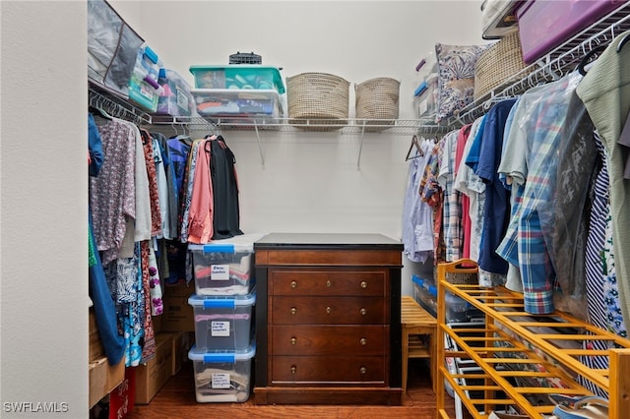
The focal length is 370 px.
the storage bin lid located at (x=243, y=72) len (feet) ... 1.7
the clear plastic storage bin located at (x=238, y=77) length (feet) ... 1.7
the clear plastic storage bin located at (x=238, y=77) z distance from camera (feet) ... 7.0
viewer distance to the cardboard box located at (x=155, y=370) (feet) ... 6.7
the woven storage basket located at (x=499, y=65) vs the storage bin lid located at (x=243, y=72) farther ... storage bin lid
